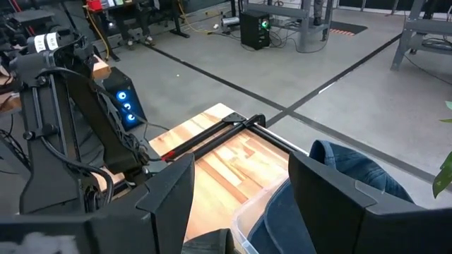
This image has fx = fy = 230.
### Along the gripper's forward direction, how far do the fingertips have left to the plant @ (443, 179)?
~6.8 centimeters

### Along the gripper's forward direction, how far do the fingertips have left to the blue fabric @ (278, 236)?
~19.3 centimeters

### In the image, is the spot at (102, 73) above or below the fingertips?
above

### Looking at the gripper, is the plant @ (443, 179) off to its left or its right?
right

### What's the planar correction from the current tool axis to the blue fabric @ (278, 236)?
right by 7.8 centimeters / down by 24.9 centimeters

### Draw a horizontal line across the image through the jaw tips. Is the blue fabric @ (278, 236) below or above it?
below

